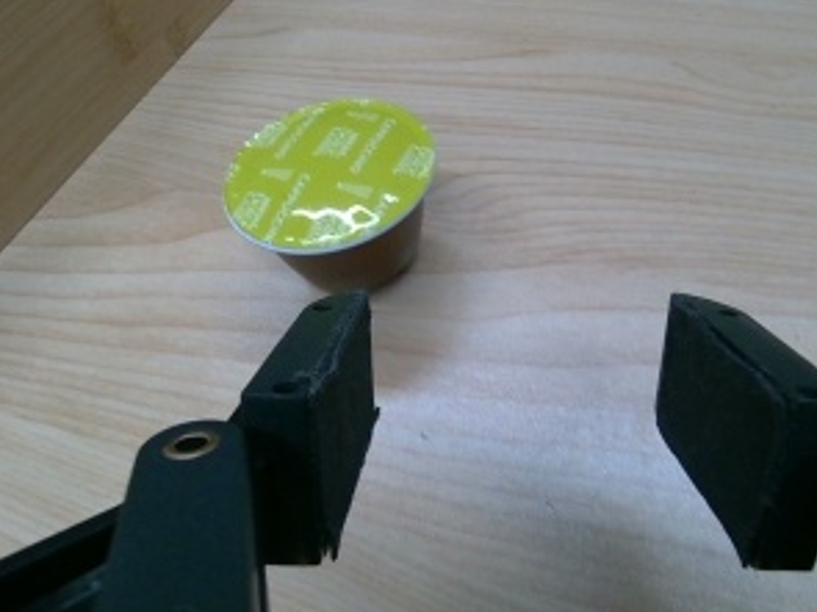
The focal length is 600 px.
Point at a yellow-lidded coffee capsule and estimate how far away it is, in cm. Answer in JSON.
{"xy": [330, 173], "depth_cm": 14.3}
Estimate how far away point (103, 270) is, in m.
0.19
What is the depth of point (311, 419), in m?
0.07
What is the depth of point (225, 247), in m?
0.19
